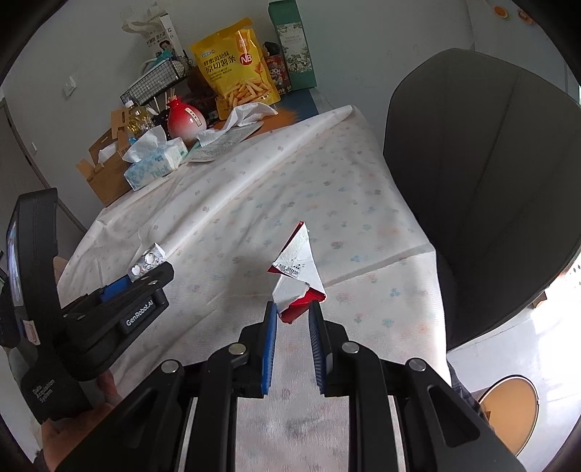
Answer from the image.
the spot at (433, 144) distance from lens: 366 mm.
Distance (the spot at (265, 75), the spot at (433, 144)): 478 mm.
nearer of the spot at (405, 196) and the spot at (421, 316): The spot at (421, 316).
